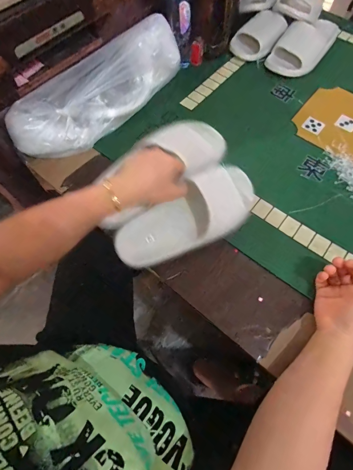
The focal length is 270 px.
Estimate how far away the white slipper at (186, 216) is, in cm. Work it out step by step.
Edges: (116, 252), (252, 184)
True span parallel to the image plane ≈ 26.2 cm
Span in the image = √((252 − 116)² + (252 − 184)²) = 152 px
Distance = focal length × true span / span in the image = 270 × 26.2 / 152 = 46.5 cm
